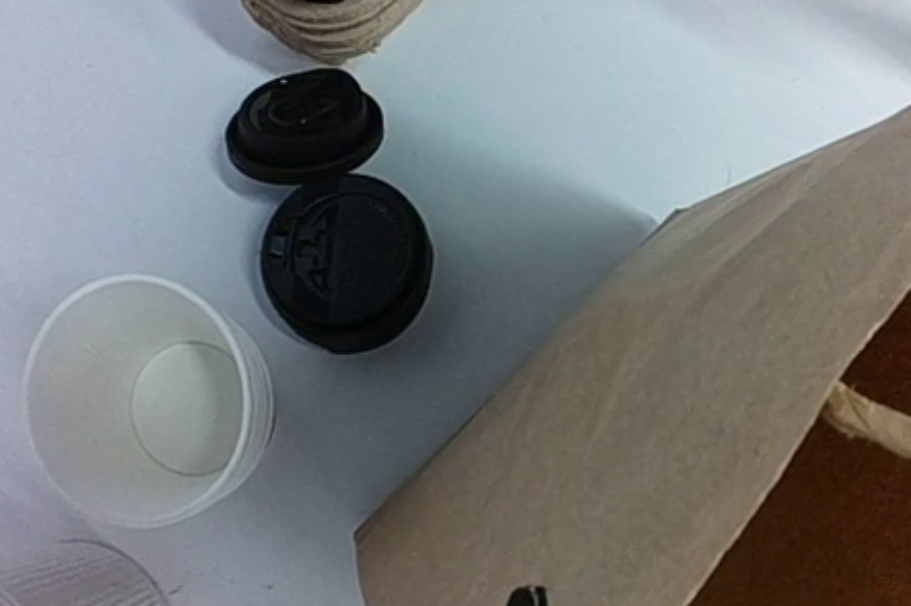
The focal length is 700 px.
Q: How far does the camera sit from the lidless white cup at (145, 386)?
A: Roughly 285 millimetres
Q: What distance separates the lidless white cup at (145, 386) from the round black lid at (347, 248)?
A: Roughly 123 millimetres
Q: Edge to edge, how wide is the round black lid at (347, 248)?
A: Roughly 87 millimetres
